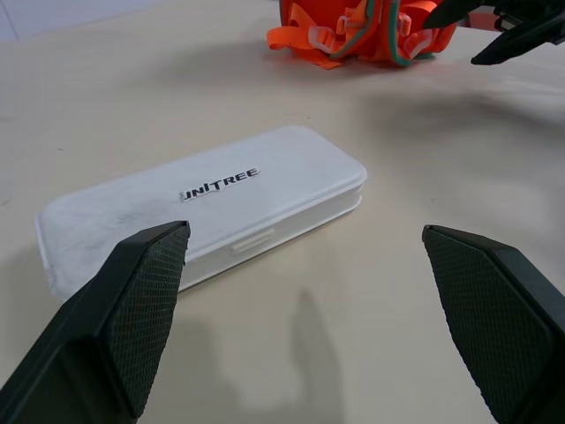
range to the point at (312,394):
0.15 metres
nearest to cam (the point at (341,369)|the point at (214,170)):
the point at (341,369)
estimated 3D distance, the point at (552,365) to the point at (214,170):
0.17 metres
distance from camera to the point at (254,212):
0.17 metres
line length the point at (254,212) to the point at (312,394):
0.09 metres
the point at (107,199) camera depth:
0.17 metres
